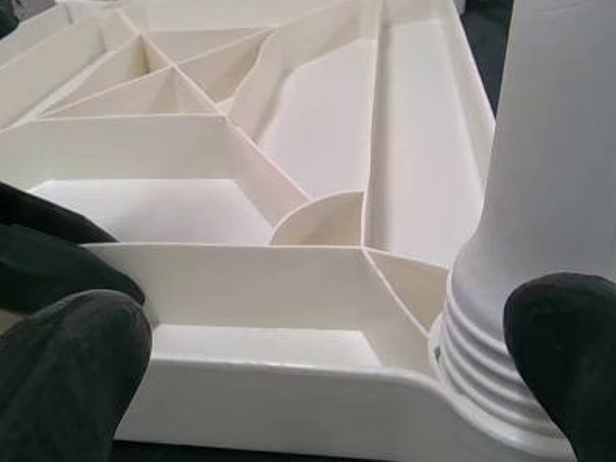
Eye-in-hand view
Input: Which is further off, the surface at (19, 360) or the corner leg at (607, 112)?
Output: the corner leg at (607, 112)
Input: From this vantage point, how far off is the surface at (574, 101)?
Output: roughly 10.5 centimeters
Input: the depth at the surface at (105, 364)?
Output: roughly 8.1 centimeters
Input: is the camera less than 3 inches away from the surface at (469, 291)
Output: no
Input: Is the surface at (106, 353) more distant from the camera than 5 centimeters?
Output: yes
